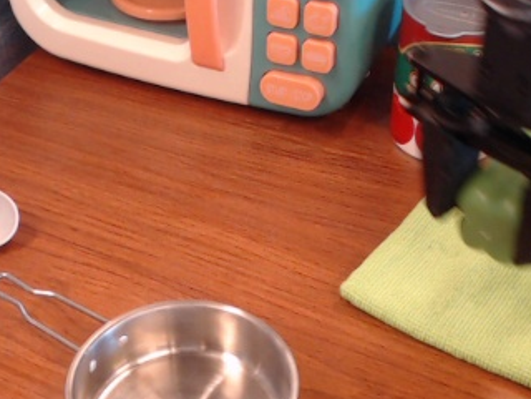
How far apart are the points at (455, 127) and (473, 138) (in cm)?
0.9
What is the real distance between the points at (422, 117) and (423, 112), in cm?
0.2
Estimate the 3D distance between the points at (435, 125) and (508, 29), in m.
0.057
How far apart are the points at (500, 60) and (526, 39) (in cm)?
1.6
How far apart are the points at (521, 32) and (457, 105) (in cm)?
5.8
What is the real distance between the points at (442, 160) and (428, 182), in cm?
1.5
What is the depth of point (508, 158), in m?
0.399
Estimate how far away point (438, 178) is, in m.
0.422
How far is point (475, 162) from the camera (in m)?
0.436
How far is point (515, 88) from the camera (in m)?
0.368
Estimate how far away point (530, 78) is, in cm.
36.1
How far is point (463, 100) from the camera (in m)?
0.409
